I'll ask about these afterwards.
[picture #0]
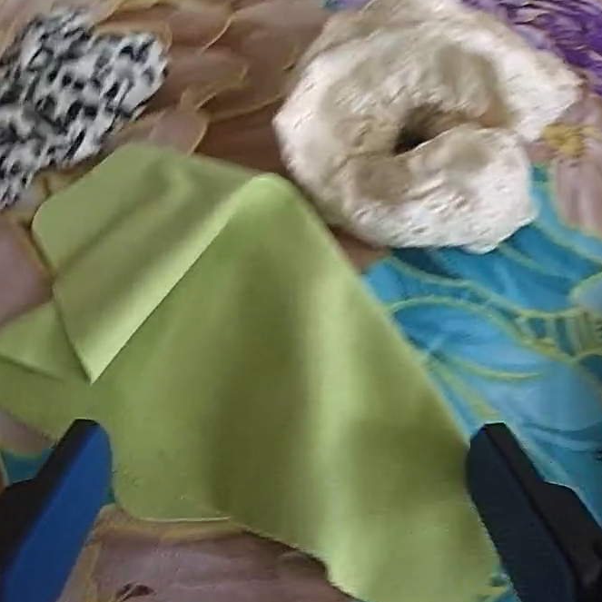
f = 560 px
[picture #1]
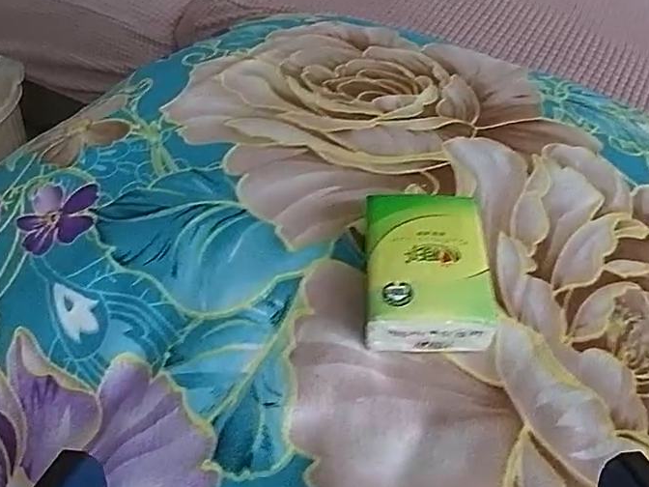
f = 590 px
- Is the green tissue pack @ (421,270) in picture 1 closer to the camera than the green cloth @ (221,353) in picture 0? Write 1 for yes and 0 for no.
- 0
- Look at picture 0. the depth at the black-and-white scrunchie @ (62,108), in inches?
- 6.4 inches
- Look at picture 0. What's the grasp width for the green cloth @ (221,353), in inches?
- 3.0 inches
